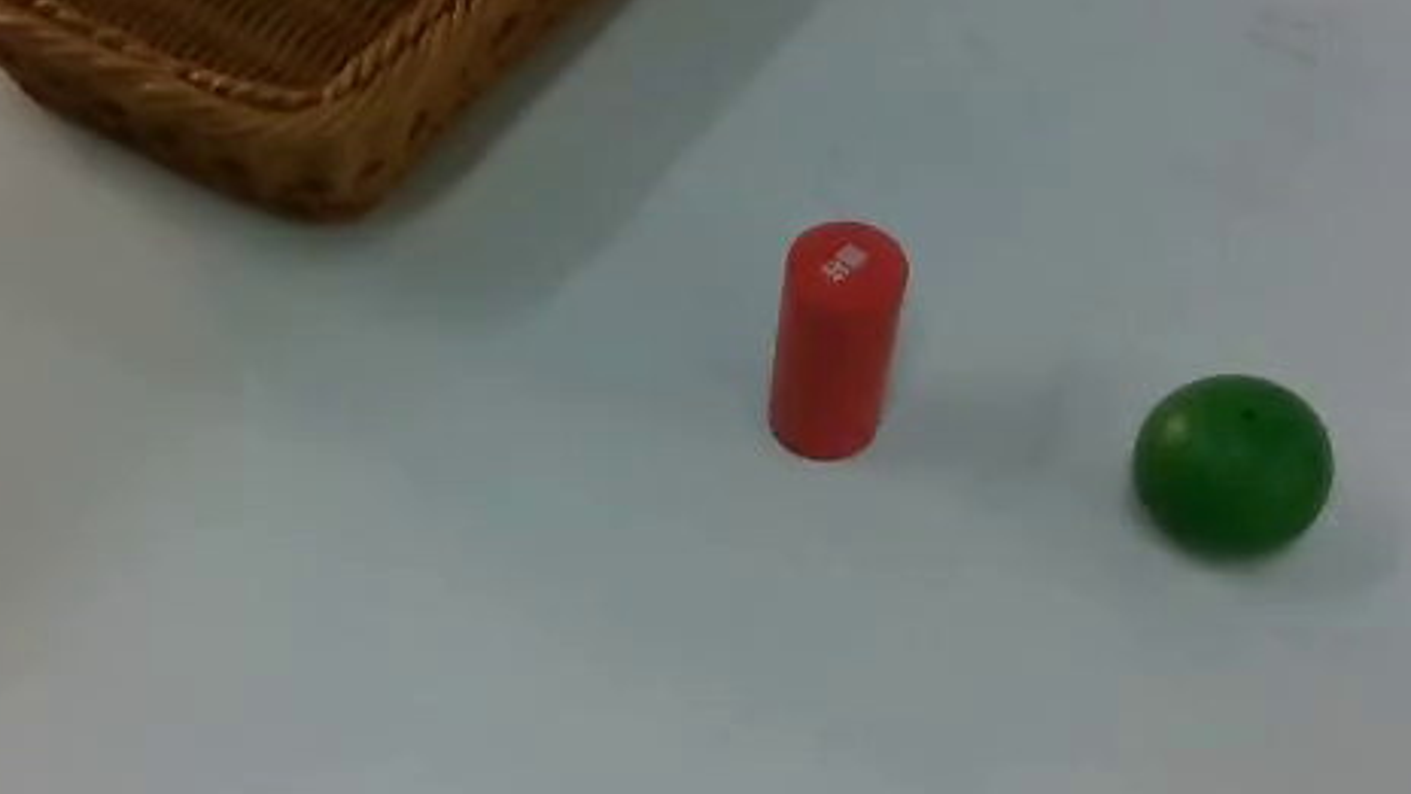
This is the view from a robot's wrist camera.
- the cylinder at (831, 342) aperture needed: 0.03 m
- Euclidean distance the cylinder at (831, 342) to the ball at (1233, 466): 0.09 m
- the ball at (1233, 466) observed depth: 0.42 m
